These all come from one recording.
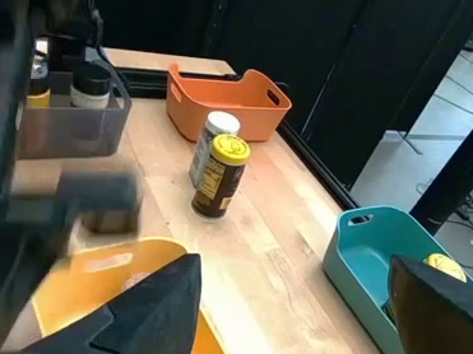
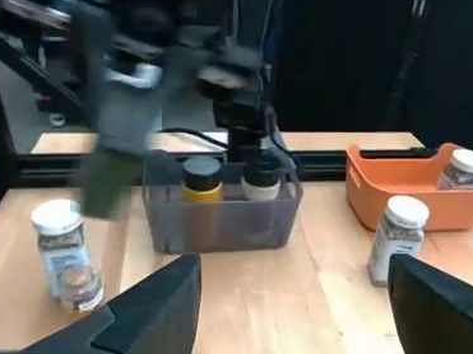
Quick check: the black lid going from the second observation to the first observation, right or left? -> Left.
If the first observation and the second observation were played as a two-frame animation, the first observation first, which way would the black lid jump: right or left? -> Right.
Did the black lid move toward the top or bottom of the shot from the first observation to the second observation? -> Bottom.
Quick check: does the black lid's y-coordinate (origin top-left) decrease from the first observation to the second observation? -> No.
